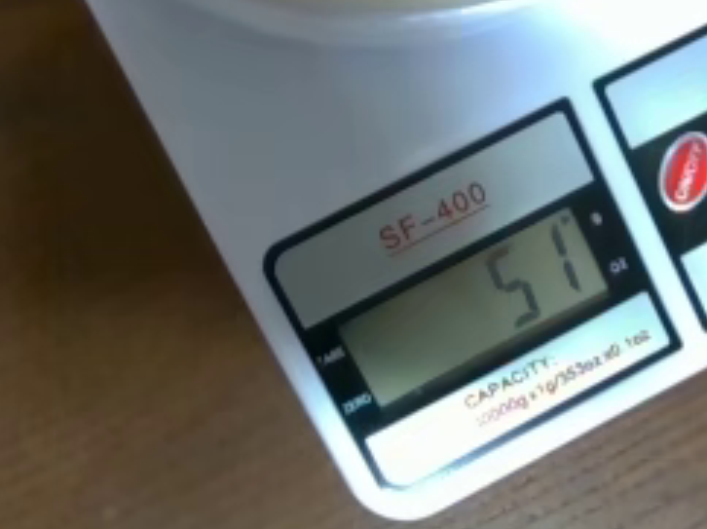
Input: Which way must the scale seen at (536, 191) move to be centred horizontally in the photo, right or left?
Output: left
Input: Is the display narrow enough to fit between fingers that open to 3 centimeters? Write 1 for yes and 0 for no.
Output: 1
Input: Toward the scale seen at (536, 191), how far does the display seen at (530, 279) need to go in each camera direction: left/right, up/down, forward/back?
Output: right 0.1 centimeters, up 1.7 centimeters and back 0.2 centimeters
